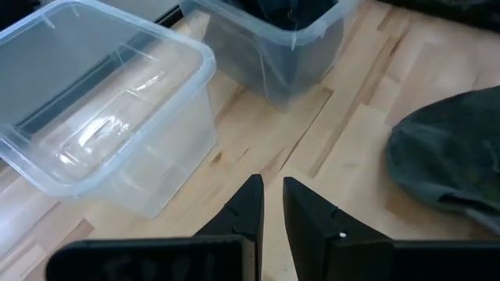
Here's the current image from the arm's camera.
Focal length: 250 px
I need to know whether the green hat seen at 449,168 is less than 72 cm from the hand's fingertips. Return a boolean.
Answer:
True
How far do I shift left or right to line up with the empty tub seen at 101,101 (centimeters)?
Answer:
left 26.4
Is the empty tub seen at 101,101 still farther away than 70 cm along the line the tool tip is pointing? Return a boolean.
Answer:
False
